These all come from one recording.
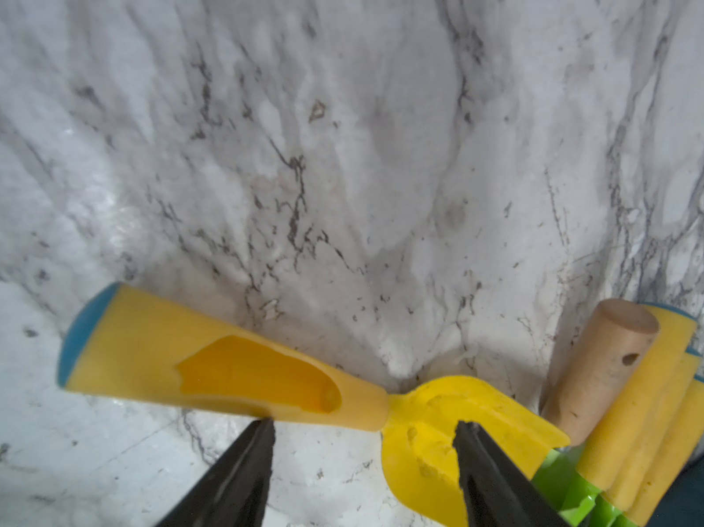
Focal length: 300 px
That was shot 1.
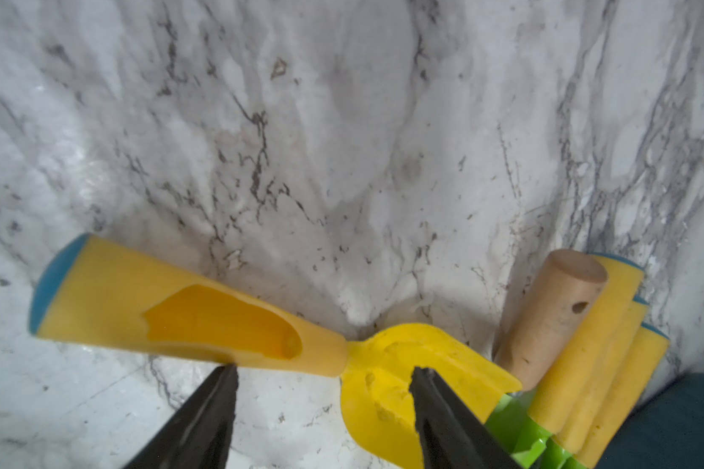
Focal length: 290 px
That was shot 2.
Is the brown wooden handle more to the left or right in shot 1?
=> right
